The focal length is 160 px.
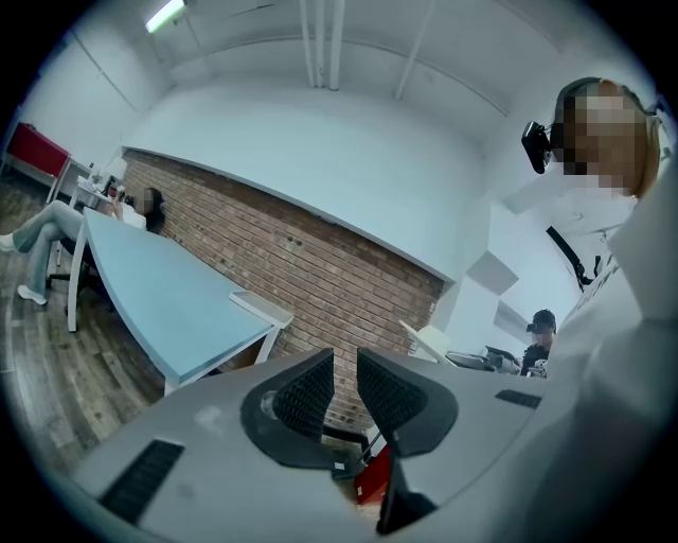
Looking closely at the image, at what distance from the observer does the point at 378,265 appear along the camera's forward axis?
106.7cm

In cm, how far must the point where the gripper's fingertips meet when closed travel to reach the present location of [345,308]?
93.3

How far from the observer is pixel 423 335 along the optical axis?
252mm

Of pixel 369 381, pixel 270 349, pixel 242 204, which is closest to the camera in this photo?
pixel 369 381

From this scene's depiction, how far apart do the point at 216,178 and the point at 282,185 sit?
0.747 m

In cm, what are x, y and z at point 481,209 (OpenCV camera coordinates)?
(106.6, -46.8, 94.2)

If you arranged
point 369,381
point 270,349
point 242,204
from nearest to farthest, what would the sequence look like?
point 369,381 < point 270,349 < point 242,204

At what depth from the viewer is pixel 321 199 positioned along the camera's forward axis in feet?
3.120

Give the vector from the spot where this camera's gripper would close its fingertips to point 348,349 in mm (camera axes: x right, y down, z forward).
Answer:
(36, 465, 882)

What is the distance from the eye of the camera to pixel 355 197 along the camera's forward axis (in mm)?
965

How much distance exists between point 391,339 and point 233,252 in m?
1.264

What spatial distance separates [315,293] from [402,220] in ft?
2.409

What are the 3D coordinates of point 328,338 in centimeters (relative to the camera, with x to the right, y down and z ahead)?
(-8.0, 44.3, 99.3)

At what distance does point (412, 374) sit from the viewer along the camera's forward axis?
0.067 metres

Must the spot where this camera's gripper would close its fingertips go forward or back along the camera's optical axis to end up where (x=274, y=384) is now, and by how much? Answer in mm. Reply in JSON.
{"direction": "back", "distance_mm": 50}

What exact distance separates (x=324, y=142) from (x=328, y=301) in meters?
1.162

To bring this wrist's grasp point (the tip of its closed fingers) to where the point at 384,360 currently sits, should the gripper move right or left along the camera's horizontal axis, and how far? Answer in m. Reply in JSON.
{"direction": "right", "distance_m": 0.018}

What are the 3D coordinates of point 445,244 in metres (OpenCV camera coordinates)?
(0.707, -0.180, 0.968)

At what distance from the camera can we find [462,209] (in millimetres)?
1006

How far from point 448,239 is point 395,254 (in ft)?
1.278

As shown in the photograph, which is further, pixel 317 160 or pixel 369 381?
pixel 317 160

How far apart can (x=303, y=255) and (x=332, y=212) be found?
1.097 ft

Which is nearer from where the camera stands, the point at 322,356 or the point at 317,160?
the point at 322,356

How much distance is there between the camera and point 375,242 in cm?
100.3

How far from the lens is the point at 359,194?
969 mm

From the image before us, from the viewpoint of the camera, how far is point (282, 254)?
1.038 metres
